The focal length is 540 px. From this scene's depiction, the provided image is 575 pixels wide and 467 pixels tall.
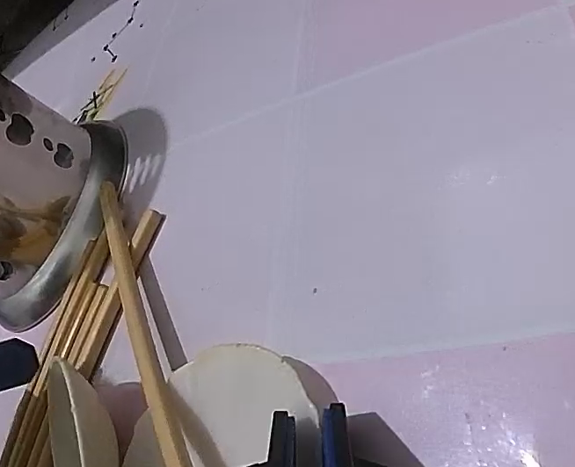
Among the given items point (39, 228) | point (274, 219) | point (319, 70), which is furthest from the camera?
point (39, 228)

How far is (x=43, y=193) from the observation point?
21.8 cm

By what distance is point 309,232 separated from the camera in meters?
0.159

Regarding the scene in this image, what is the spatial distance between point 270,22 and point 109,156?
0.096 metres

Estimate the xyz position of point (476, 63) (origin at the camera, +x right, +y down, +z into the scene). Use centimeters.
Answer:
(5.6, -5.3, 15.1)

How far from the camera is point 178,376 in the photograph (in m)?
0.158

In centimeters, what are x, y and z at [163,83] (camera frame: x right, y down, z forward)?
(-6.2, -7.6, 26.1)

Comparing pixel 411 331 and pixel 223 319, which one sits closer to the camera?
pixel 411 331

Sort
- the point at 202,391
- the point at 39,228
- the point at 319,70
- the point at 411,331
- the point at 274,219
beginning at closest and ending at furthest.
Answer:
the point at 411,331
the point at 202,391
the point at 274,219
the point at 319,70
the point at 39,228

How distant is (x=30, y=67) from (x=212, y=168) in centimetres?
31.3

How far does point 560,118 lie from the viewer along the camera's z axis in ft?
0.415

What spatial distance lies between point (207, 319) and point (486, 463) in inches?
3.82

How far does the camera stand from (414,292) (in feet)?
0.427

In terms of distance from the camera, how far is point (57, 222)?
225 millimetres

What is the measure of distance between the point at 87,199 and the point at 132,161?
2.8 centimetres

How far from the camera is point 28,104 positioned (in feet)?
0.715

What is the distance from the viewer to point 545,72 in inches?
5.32

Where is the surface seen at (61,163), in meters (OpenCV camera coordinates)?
(-0.100, -0.033, 0.225)

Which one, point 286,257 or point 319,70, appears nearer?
point 286,257

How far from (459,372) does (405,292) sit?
2.6 centimetres

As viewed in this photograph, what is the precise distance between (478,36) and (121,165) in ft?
0.545

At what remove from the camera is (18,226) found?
213mm

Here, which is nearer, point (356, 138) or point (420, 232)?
point (420, 232)
